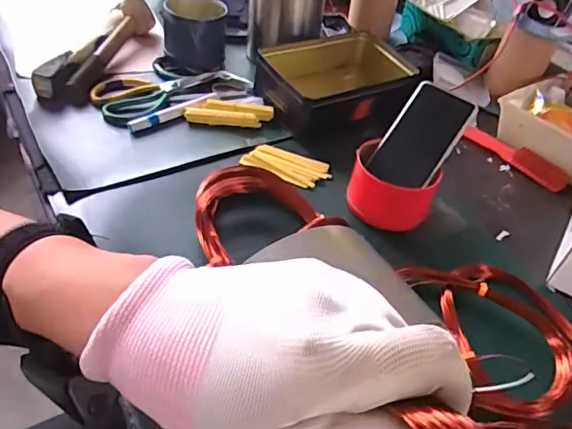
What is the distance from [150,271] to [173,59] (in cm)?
69.3

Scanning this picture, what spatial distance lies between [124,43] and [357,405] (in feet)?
2.847

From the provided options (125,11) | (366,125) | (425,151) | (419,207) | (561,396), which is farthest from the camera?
(125,11)

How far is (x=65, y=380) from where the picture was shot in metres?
0.267

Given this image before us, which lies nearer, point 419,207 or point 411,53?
point 419,207

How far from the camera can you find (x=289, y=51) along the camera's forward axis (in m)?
0.806

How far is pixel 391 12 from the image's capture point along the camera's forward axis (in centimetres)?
97.0

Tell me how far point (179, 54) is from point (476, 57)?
0.505m

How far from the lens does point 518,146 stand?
76.1 cm

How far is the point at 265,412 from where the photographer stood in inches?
6.71

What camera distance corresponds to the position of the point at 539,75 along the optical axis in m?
0.845

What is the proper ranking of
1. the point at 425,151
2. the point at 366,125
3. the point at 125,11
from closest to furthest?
the point at 425,151 → the point at 366,125 → the point at 125,11

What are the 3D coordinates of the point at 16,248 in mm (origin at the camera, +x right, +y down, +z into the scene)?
(-135, 17, 255)

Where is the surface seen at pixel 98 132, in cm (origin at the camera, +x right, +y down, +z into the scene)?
(-26.1, -11.1, 71.5)

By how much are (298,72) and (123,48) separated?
302 millimetres

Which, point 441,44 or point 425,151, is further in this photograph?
point 441,44

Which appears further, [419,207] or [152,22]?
[152,22]

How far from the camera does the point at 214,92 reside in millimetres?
792

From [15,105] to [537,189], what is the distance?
2.480 feet

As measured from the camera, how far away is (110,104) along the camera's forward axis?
741 mm

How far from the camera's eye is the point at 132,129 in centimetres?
71.5

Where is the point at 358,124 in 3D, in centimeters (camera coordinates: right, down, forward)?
(11.0, -13.5, 79.6)

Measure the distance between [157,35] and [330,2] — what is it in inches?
15.46
